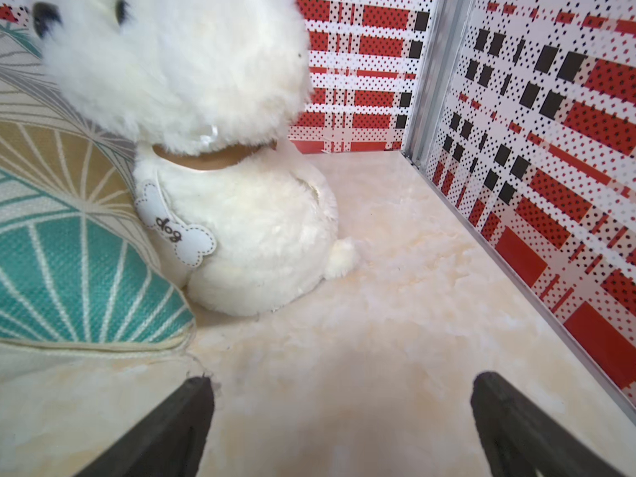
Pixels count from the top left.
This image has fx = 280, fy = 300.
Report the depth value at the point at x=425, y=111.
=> 45.3 cm
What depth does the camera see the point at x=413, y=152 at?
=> 49.6 cm
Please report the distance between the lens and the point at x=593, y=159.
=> 24.7 cm
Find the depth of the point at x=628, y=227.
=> 22.7 cm
